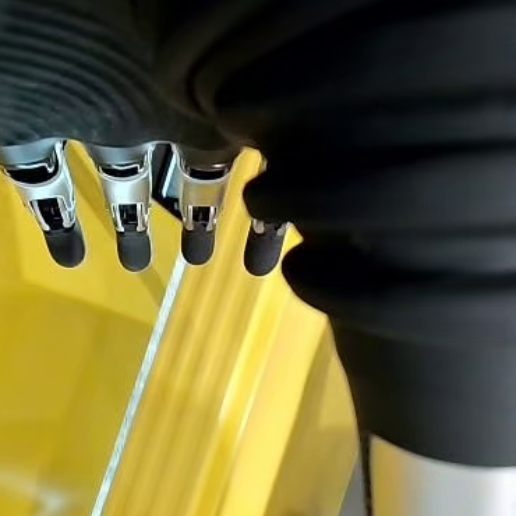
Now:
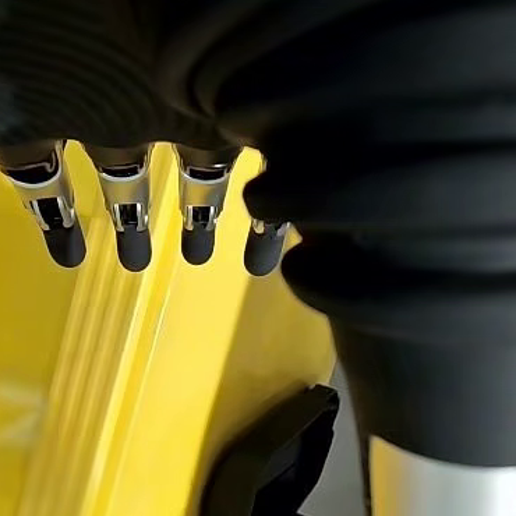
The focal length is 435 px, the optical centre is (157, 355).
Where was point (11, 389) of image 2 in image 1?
[6, 484]
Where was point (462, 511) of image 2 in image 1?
on the gripper
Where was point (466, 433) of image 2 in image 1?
on the gripper
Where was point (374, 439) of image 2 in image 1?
on the gripper
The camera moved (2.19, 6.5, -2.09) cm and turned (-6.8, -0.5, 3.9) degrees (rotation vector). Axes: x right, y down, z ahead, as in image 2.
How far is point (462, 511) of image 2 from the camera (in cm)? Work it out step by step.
Same point in image 1: it moves with the camera, so can't triangulate
Depth by eye ≈ 6.2 cm
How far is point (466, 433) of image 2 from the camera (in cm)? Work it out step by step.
Same point in image 1: it moves with the camera, so can't triangulate
Depth by eye ≈ 5.6 cm
